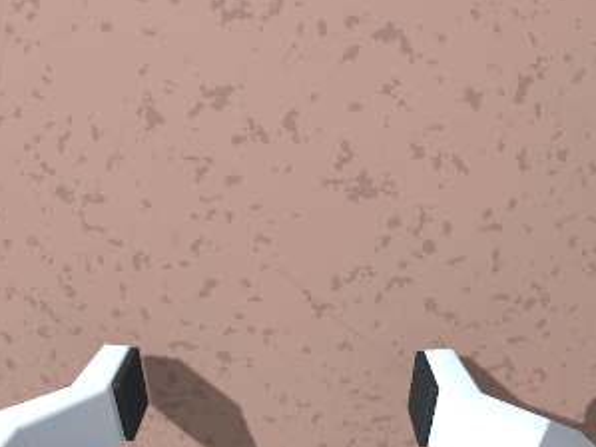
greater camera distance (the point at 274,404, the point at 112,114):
The point at 274,404.
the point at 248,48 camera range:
0.105 m.
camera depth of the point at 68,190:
0.115 m.
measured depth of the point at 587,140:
0.110 m.
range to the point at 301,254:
0.120 m.
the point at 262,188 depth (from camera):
0.115 m.
